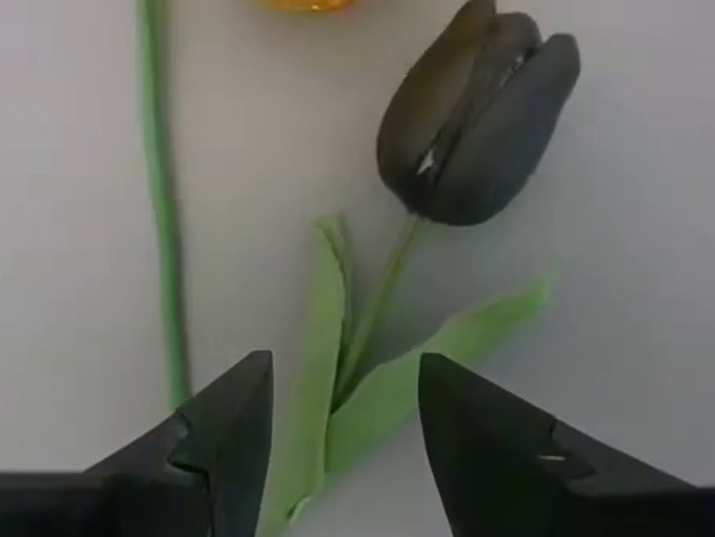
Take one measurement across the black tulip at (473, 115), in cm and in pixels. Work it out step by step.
Real size ≈ 3.4 cm
Edge pixels: (402, 82), (544, 149)
Size in the image = √((544 - 402)² + (149 - 82)²) = 157 px
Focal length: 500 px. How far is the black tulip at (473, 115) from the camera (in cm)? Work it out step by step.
Distance from the camera = focal length × real size / size in the image = 500 × 3.4 / 157 = 10.8 cm
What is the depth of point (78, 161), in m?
0.15
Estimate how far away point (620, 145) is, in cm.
12.1
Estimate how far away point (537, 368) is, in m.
0.14
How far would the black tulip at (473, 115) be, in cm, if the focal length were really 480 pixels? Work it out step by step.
Distance from the camera = focal length × real size / size in the image = 480 × 3.4 / 157 = 10.4 cm
